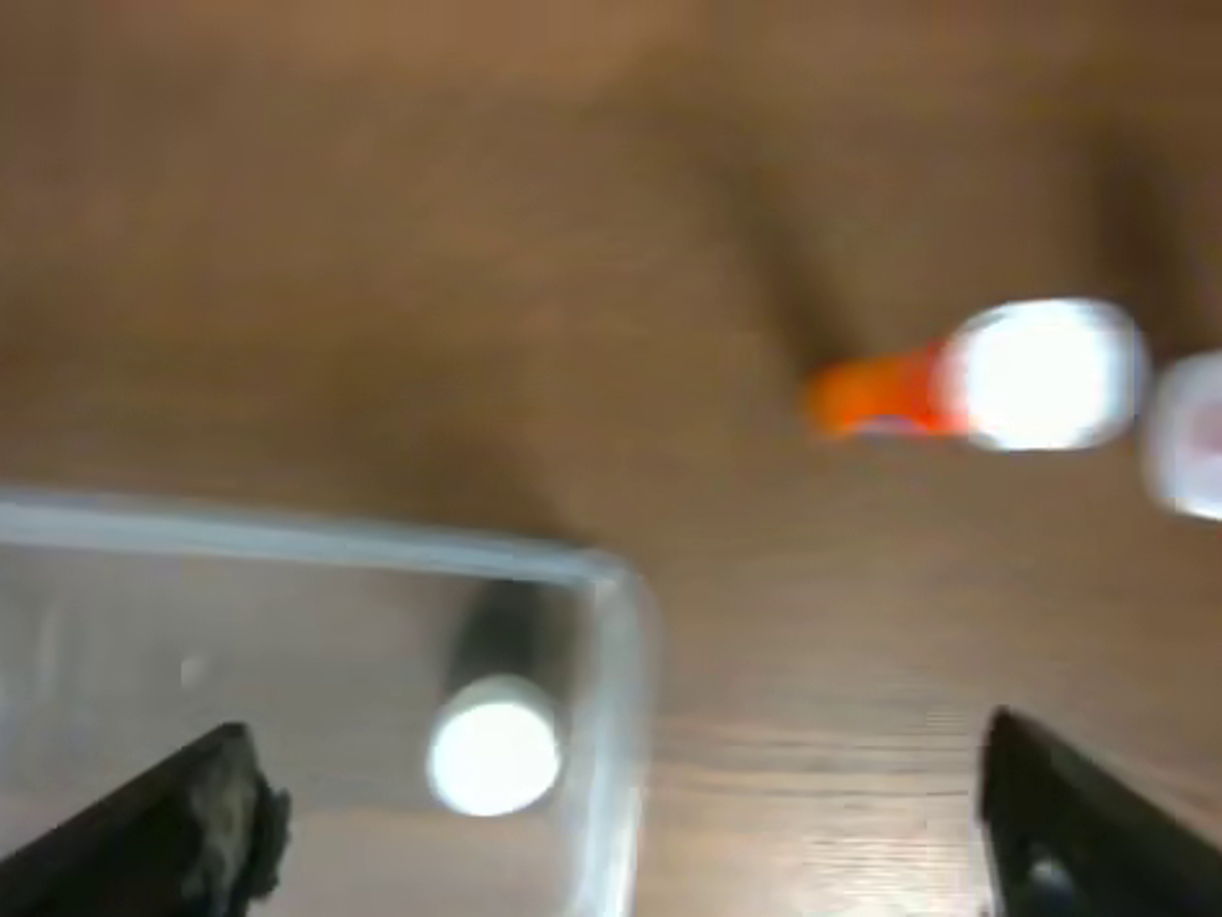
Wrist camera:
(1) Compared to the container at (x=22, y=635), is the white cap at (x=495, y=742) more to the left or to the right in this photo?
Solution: right
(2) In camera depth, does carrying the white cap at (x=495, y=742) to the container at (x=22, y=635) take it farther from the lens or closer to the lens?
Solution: farther
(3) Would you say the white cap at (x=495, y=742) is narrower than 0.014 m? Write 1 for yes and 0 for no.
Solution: 0
